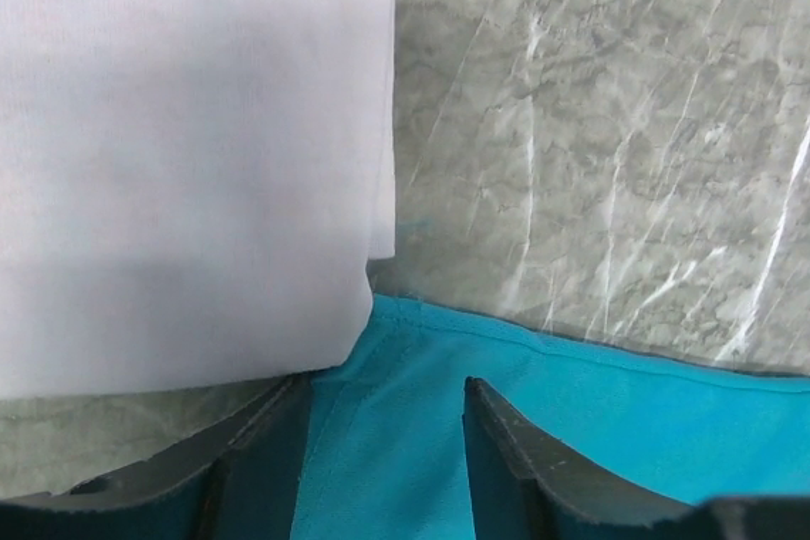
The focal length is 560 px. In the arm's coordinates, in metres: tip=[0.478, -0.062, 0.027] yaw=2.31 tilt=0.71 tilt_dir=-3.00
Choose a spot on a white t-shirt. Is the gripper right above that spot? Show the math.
White t-shirt: pixel (168, 176)
Going straight down, the gripper lands at: (369, 372)
Offset right in the image ≈ -0.049 m
Offset up in the image ≈ 0.057 m
Image right, in the arm's axes = (cos(yaw), sin(yaw)) = (cos(2.31), sin(2.31)) = (-0.674, 0.739)
Image up, in the arm's axes = (-sin(yaw), cos(yaw)) = (-0.739, -0.674)
Move = offset right × image right + offset up × image up = -0.049 × (-0.674, 0.739) + 0.057 × (-0.739, -0.674) = (-0.009, -0.075) m
Target = tip + move = (0.478, -0.062) + (-0.009, -0.075) = (0.469, -0.137) m
Distance to move = √((-0.009)² + (-0.075)²) = 0.076 m
Lined up (within 0.02 m)? 0.076 ≥ 0.02, so no
